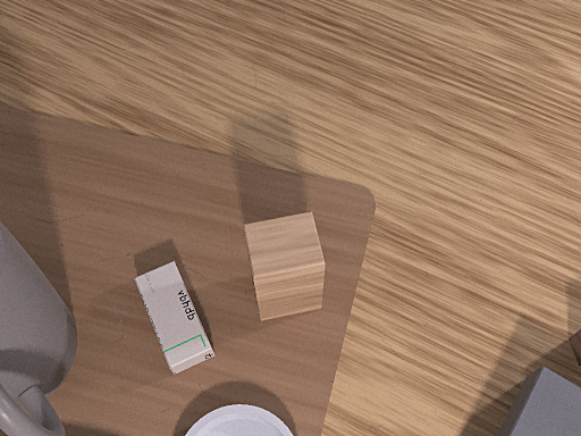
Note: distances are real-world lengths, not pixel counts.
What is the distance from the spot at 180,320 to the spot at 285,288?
Roughly 2.4 inches.
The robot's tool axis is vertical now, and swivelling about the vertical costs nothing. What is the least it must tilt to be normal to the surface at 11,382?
Roughly 87°.
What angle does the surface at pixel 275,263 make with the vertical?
Roughly 90°.
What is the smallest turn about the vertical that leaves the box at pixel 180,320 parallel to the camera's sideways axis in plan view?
Roughly 64°.
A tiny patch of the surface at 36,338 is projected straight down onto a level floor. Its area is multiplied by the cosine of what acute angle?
Roughly 87°.
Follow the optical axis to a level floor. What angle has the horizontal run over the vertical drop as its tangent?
Roughly 27°.
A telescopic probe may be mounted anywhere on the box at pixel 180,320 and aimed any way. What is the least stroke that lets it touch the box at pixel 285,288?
Roughly 1.2 inches.
